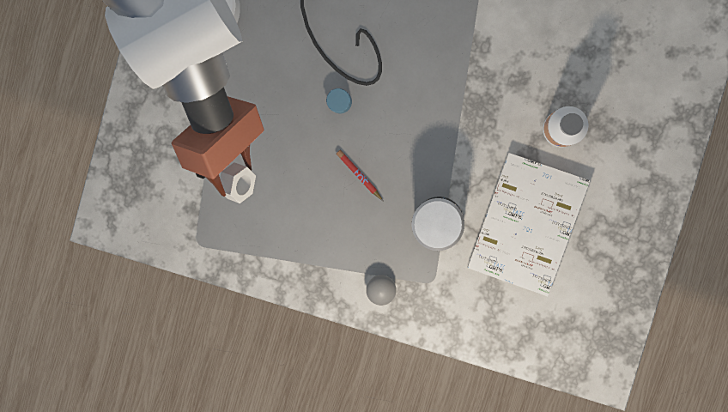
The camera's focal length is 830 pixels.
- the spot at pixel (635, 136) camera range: 1.24 m
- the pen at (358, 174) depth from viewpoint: 1.27 m
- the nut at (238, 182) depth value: 0.99 m
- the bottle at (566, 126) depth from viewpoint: 1.14 m
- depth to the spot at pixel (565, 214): 1.23 m
